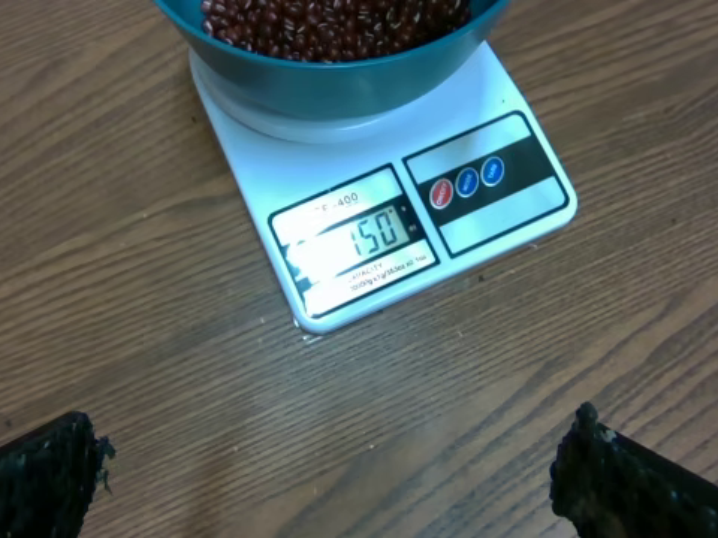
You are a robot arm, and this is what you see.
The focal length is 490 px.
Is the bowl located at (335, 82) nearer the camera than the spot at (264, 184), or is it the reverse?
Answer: Of the bowl located at (335, 82) and the spot at (264, 184), nearest the camera position is the bowl located at (335, 82).
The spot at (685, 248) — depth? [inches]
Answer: The camera is separated from the spot at (685, 248) by 10.0 in.
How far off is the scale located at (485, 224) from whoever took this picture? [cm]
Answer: The depth of the scale located at (485, 224) is 24.0 cm.
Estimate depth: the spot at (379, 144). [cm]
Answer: Along the camera's viewing axis, the spot at (379, 144) is 24.4 cm out.
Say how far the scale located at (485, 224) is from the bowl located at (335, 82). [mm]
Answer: Measured point to point, the scale located at (485, 224) and the bowl located at (335, 82) are 106 mm apart.
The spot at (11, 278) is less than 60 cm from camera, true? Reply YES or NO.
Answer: YES
